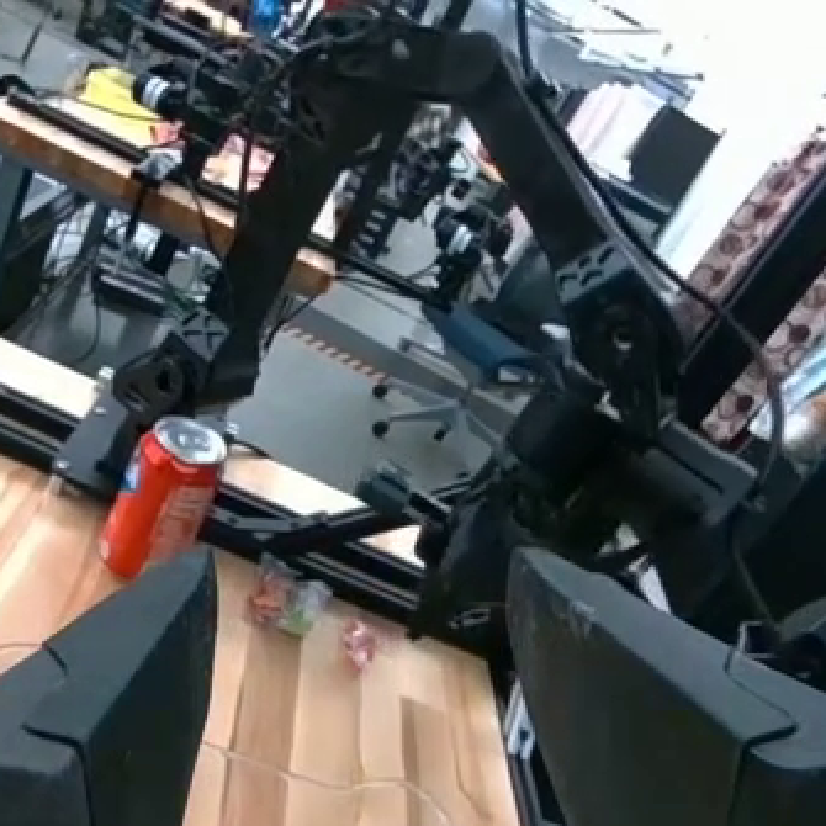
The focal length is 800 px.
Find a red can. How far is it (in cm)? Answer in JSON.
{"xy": [159, 496], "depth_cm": 57.4}
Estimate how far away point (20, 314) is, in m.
2.350
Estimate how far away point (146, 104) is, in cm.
146.0
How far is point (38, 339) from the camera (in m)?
2.388
